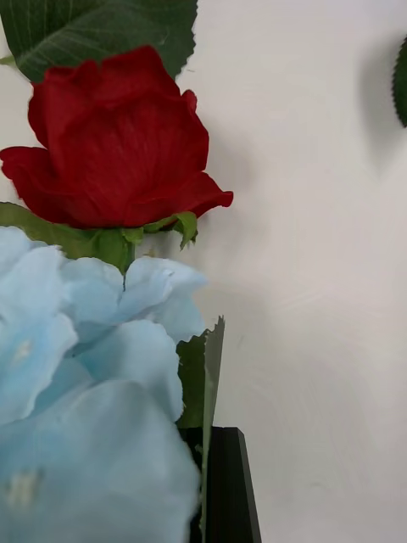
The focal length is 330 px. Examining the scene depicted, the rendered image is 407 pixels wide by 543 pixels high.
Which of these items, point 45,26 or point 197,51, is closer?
point 45,26

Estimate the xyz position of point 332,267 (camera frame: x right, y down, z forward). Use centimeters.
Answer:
(6.8, -0.3, 17.0)

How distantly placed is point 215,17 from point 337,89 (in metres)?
0.08

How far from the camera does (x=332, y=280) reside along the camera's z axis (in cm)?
17.0

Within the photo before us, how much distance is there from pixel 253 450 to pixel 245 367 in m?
0.04

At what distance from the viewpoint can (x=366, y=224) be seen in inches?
6.74

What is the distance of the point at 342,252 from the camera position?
0.17 m

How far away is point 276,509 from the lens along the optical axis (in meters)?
0.17

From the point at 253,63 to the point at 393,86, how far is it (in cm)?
7.5

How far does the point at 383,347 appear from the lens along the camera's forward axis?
16.8cm

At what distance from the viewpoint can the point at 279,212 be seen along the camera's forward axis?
17.2cm

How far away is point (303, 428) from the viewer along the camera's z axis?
16.7 cm

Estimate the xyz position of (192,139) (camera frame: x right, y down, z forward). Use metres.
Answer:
(-0.003, -0.055, 0.137)

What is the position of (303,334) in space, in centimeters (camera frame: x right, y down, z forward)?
(5.3, 3.1, 16.9)

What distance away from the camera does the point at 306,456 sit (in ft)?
0.55

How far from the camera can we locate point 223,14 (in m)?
0.18

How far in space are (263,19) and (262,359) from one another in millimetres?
180

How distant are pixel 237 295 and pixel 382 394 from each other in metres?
0.09
